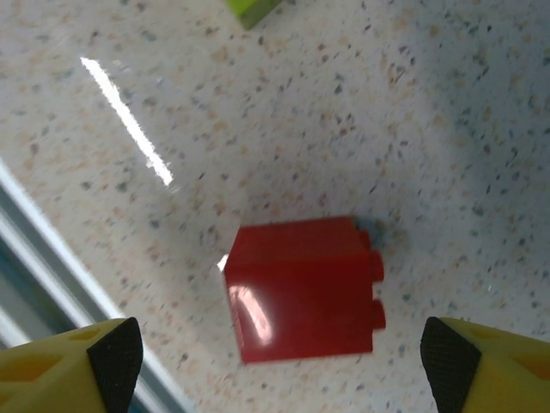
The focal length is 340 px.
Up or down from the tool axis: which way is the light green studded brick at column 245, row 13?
Up.
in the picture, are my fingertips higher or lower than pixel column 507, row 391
Higher.
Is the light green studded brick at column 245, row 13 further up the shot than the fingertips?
Yes.
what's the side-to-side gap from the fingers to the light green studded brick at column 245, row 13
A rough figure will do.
1 cm left.
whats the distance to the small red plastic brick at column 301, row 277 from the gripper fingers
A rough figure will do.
2 cm.
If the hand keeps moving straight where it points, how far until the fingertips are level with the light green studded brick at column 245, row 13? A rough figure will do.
3 cm.
